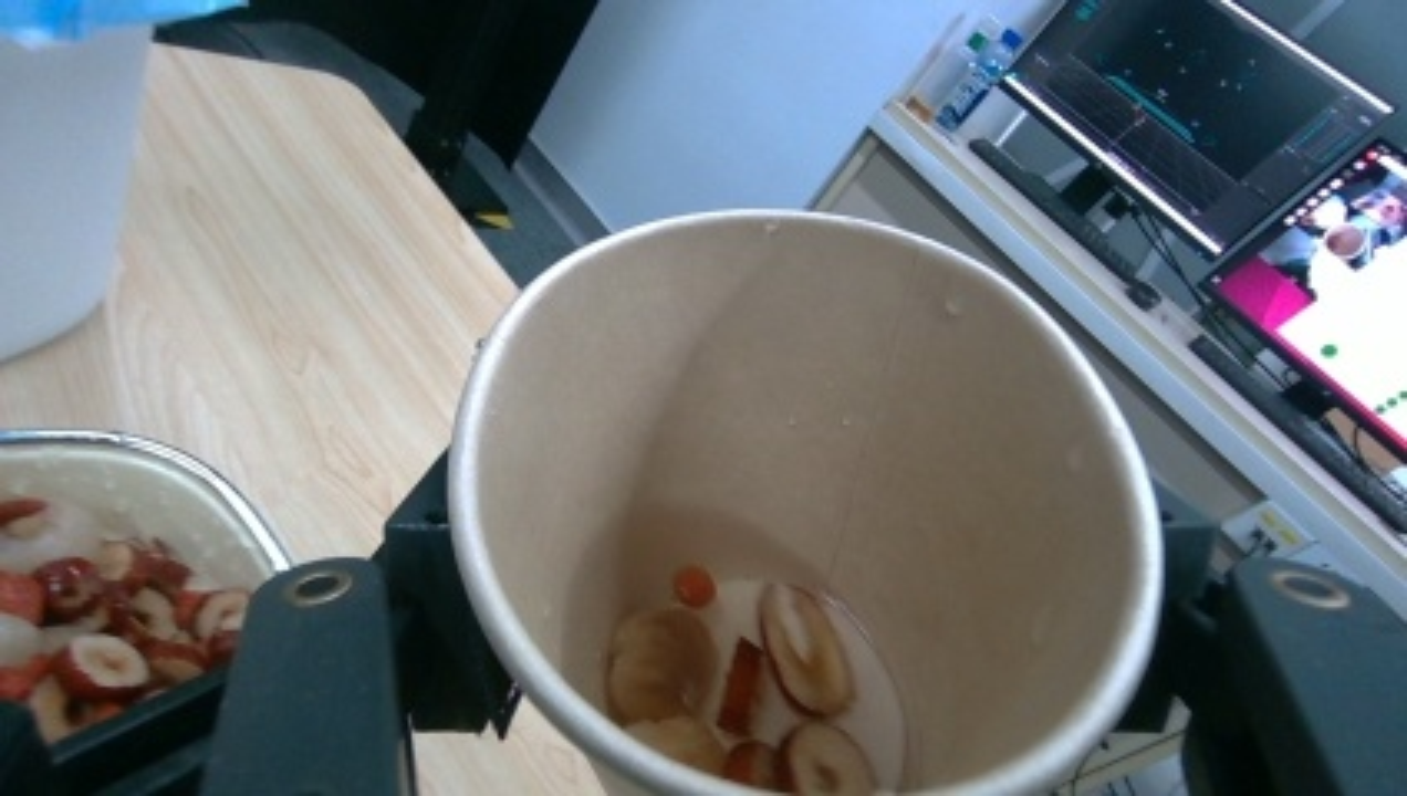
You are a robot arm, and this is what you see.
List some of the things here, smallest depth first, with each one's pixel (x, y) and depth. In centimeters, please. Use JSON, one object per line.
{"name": "dried red date slice", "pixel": [101, 664], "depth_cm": 14.9}
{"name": "dried red date slice", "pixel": [71, 588], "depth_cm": 16.2}
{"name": "dried red date slice", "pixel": [170, 661], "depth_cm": 16.2}
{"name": "bowl of dried fruit", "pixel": [131, 568], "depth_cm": 17.4}
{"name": "dried red date slice", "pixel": [217, 611], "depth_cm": 18.1}
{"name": "white plastic bucket", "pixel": [68, 111], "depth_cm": 25.8}
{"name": "black keyboard", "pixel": [1388, 502], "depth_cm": 119.9}
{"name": "black computer monitor", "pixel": [1322, 286], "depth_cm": 132.7}
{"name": "clear plastic bottle", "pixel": [950, 61], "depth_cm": 133.3}
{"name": "clear plastic bottle", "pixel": [993, 61], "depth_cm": 137.4}
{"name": "black computer monitor", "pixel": [1202, 114], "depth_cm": 142.4}
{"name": "black keyboard", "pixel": [1036, 190], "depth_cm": 149.6}

